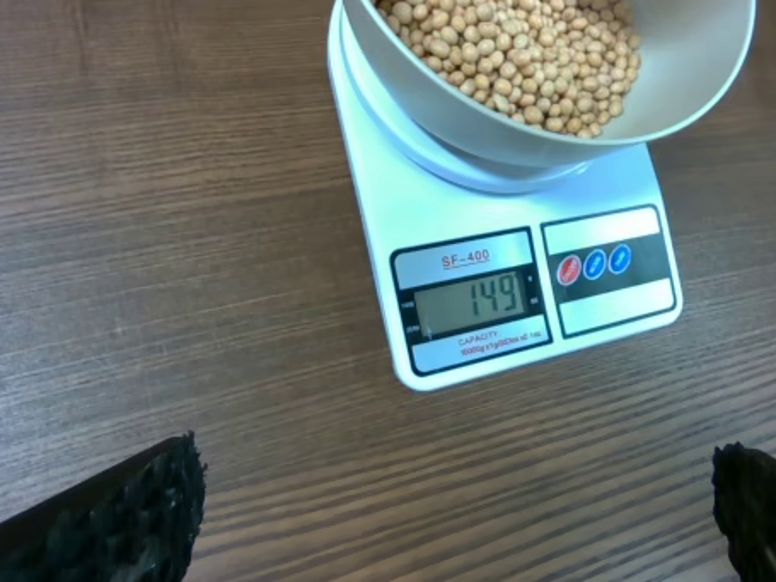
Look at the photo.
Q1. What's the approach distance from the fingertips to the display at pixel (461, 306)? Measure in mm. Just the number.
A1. 145

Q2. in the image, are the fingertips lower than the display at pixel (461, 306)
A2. Yes

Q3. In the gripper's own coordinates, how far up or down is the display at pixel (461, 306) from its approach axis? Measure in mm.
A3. down by 48

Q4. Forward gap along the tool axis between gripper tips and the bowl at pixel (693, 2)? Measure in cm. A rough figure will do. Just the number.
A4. 20

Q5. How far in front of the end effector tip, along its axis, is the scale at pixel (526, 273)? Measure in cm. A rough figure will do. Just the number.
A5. 16

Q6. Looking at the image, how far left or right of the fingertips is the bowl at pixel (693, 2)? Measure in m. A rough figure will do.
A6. right by 0.10

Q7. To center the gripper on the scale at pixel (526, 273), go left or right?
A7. right

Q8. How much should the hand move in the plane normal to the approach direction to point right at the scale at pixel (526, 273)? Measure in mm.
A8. right by 25, then down by 40

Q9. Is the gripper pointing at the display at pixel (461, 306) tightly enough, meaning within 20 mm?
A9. No

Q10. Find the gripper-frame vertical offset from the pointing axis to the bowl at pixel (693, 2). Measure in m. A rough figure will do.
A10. up by 0.07

